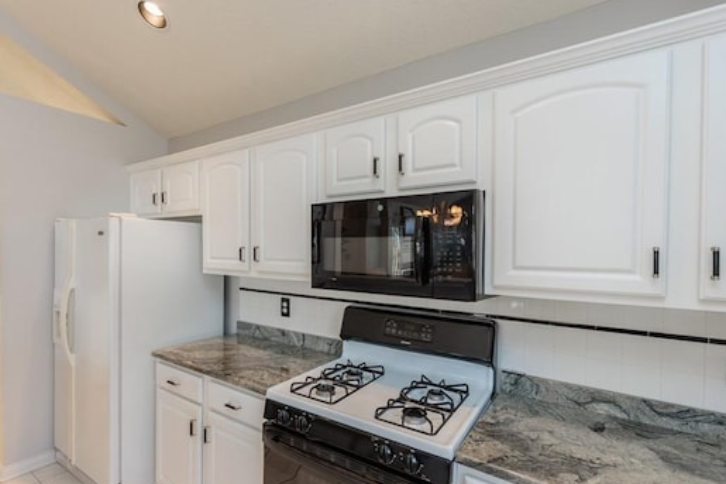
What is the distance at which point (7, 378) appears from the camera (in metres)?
2.45

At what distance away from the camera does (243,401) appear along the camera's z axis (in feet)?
5.97

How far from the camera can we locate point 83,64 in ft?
8.76

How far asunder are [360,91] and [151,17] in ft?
4.00

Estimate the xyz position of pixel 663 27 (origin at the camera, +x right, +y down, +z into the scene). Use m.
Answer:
(0.85, -0.61, 1.24)

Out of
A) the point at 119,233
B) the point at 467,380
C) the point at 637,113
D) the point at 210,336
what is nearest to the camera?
the point at 637,113

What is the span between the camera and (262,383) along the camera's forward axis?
181 centimetres

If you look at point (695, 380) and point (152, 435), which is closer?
point (695, 380)

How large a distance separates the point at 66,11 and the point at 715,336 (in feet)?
11.3

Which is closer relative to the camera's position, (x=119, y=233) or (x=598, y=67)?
(x=598, y=67)

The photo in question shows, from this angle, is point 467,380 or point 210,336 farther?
point 210,336

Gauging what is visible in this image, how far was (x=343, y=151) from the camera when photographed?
189 centimetres

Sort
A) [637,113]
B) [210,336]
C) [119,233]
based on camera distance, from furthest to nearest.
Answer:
[210,336] > [119,233] > [637,113]

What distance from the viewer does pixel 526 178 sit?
1457 millimetres

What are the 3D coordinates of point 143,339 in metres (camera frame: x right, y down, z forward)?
(-1.32, 0.58, 2.29)

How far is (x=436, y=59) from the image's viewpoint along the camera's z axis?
6.73ft

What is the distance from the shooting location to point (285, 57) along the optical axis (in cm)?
225

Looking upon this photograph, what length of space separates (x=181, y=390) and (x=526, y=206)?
1946 millimetres

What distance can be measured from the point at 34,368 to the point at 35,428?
1.37 ft

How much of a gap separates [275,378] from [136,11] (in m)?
2.10

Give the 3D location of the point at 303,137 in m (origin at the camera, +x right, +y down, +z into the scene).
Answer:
(-0.31, -0.52, 2.03)

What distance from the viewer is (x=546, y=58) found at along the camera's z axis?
1409mm

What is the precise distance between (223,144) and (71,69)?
1418 mm
